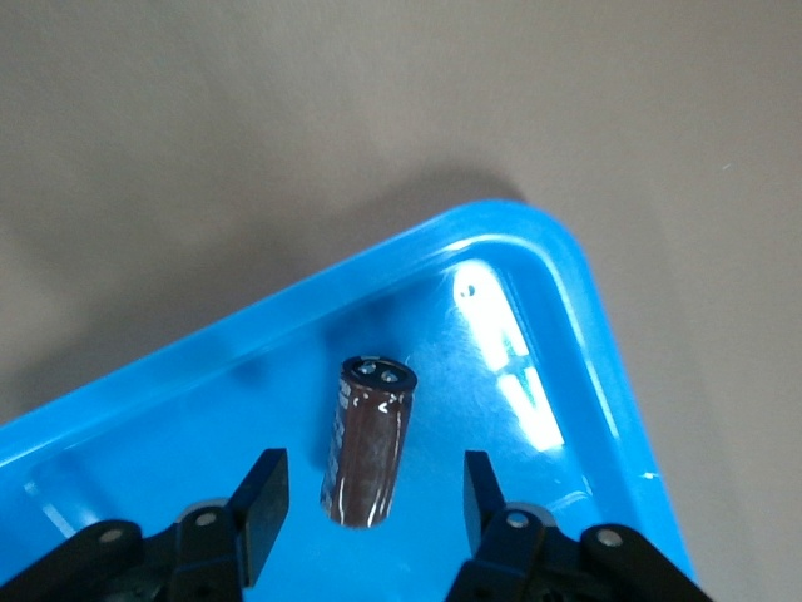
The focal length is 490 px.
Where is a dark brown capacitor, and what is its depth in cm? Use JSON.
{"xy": [377, 385], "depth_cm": 17.0}
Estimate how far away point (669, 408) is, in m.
0.219
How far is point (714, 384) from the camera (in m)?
0.217
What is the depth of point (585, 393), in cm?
18.2
